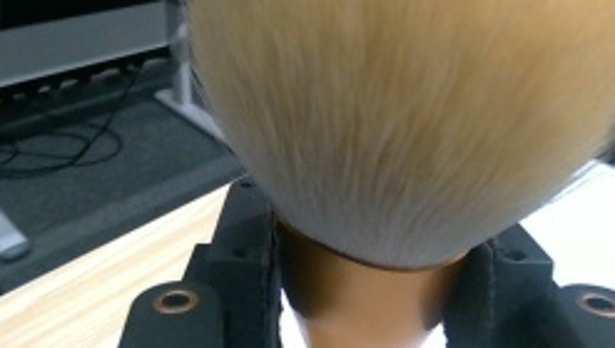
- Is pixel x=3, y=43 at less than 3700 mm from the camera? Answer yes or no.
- Yes
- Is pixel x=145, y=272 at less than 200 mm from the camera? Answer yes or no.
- No
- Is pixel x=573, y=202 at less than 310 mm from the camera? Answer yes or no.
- No
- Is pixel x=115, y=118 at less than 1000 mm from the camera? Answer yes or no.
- No
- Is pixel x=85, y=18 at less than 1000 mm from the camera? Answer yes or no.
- No
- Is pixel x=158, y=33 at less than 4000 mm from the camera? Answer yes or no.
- Yes
